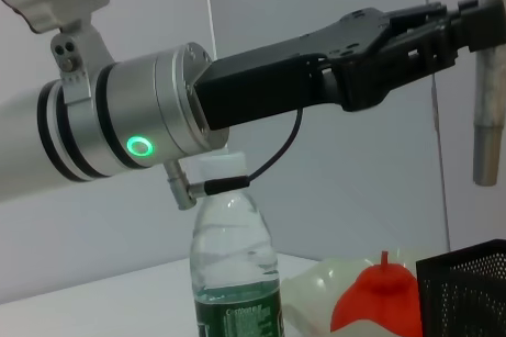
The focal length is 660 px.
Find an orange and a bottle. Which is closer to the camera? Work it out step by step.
Orange: pixel (389, 298), depth ≈ 49.6 cm
Bottle: pixel (237, 302), depth ≈ 42.9 cm
Compare the depths: 42.9 < 49.6
Answer: bottle
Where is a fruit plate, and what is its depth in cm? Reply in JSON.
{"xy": [325, 306], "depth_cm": 56.7}
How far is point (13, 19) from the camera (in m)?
0.815
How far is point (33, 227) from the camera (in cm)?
84.2
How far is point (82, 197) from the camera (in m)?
0.874
